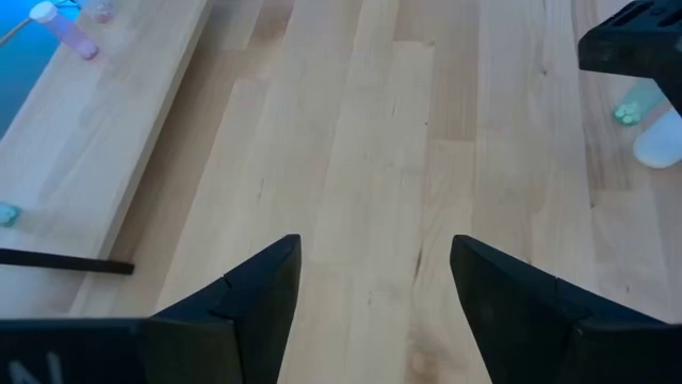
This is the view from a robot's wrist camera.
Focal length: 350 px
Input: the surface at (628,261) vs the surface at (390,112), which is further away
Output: surface at (390,112)
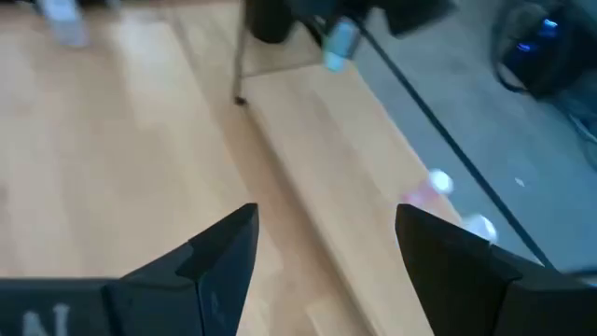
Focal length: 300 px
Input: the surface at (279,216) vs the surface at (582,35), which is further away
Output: surface at (582,35)
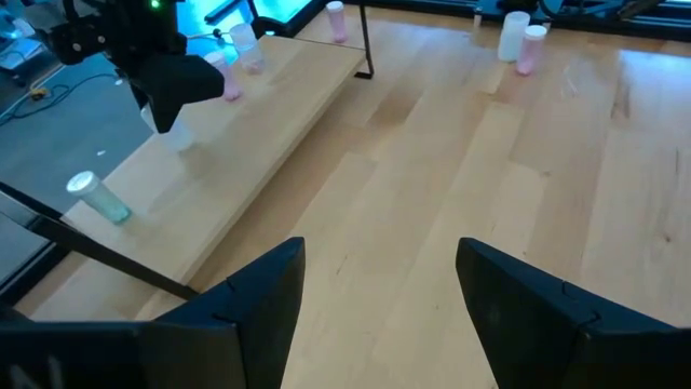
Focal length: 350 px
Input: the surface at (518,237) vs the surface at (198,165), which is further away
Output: surface at (198,165)
